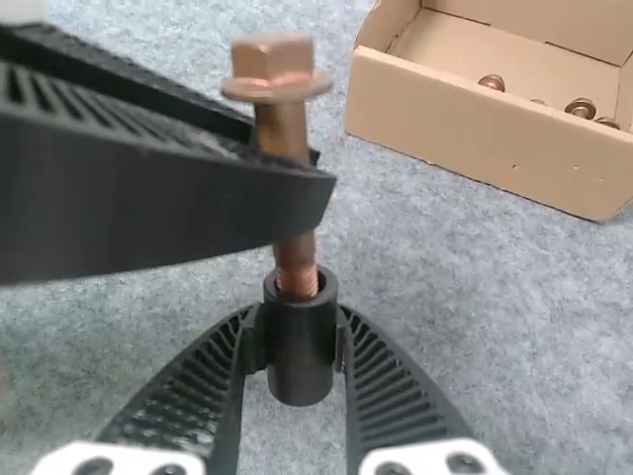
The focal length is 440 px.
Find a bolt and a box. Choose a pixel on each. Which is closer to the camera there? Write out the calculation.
Bolt: at (584, 103), depth ≈ 32.9 cm
Box: at (418, 103), depth ≈ 28.4 cm
Depths: 28.4 < 32.9
Answer: box
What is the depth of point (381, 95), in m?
0.292
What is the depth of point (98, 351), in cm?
22.8
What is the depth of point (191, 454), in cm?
7.4
